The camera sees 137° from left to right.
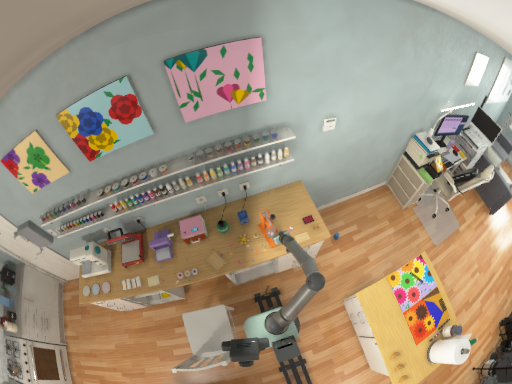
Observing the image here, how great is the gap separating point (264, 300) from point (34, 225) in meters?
2.51

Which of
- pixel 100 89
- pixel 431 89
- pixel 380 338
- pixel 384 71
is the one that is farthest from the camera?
pixel 431 89

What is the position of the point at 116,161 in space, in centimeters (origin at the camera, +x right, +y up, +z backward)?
(-91.9, 20.1, -119.8)

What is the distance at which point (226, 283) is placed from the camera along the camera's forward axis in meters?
2.26

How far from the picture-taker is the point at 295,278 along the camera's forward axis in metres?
2.22

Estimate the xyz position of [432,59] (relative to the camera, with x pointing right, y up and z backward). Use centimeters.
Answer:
(158.3, 118.8, -119.2)

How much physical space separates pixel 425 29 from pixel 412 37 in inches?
7.30

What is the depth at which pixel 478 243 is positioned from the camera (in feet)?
6.52

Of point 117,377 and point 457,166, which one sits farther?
point 457,166

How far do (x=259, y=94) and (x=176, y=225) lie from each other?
1.34 metres

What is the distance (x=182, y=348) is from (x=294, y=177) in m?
2.20

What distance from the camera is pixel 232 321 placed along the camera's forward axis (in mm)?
1829

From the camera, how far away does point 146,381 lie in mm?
1553

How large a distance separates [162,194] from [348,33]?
166.1cm

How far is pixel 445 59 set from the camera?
120.0 centimetres

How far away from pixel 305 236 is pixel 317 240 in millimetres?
104

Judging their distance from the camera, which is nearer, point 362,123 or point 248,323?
point 248,323

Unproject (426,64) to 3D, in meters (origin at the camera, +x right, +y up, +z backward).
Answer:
(1.511, 1.130, -1.232)

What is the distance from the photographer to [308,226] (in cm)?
173.6

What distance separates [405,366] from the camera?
874mm

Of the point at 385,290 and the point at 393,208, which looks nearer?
the point at 385,290

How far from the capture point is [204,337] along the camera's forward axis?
1.54 m

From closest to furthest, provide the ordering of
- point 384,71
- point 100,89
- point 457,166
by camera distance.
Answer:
point 100,89, point 384,71, point 457,166
